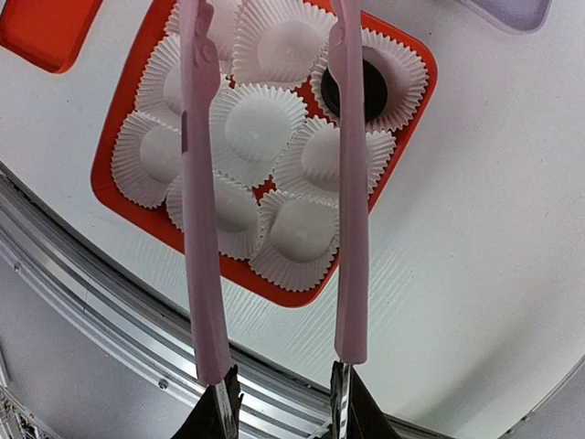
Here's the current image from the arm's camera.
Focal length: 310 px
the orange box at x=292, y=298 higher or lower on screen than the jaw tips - higher
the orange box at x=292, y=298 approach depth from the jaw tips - 9.9 cm
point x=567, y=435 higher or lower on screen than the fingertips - lower
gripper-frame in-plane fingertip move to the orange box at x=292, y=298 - 0.6 cm to the right / 4.9 cm down
